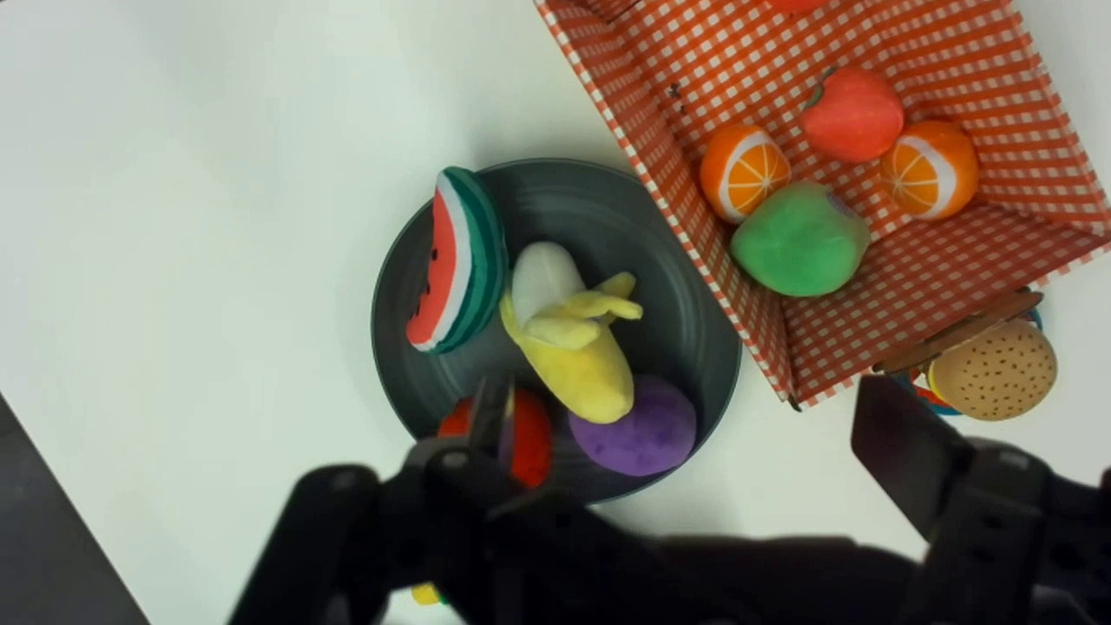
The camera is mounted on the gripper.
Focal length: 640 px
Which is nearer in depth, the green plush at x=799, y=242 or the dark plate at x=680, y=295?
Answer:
the green plush
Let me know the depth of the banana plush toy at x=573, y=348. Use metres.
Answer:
0.360 metres
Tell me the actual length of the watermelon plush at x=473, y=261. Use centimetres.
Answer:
11.4 centimetres
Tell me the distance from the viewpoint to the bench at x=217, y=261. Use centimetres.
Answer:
48.5 centimetres
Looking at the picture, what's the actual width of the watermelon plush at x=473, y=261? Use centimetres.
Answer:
4.8 centimetres
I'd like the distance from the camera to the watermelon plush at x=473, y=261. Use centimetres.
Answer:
37.7 centimetres
